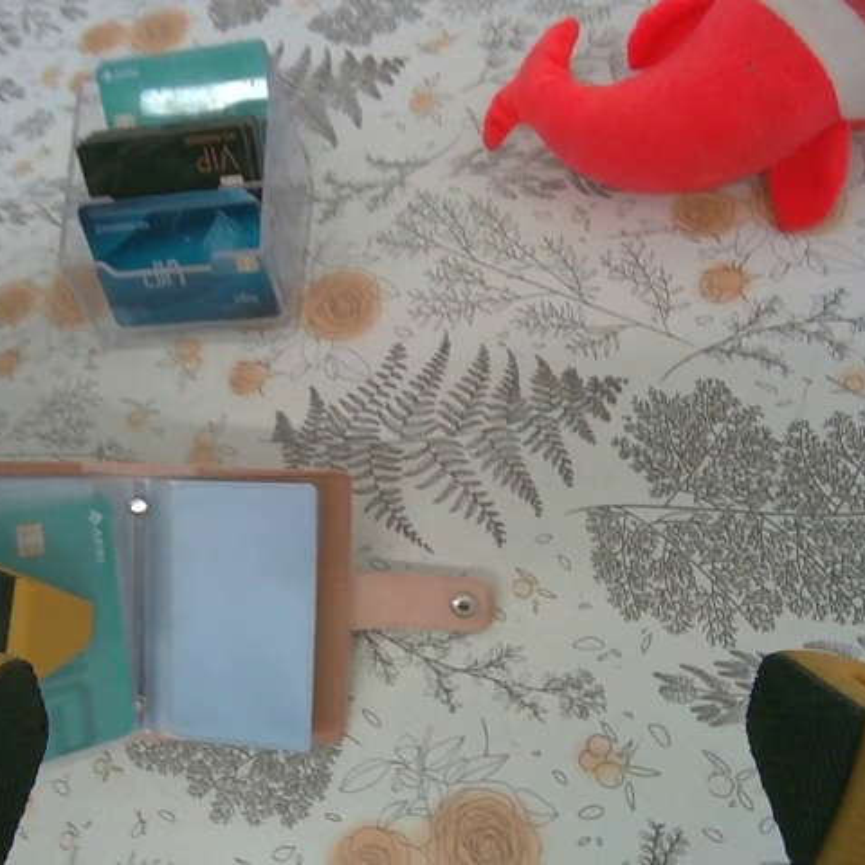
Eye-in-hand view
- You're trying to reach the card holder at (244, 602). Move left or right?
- Left.
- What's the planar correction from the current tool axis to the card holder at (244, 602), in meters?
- Left 0.054 m, down 0.096 m.
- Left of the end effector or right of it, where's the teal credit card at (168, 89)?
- Left.
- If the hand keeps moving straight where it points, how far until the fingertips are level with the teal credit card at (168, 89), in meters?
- 0.306 m.
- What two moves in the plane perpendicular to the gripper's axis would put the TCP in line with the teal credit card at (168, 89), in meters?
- Left 0.108 m, up 0.069 m.
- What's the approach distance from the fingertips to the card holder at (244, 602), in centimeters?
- 13.2 cm.
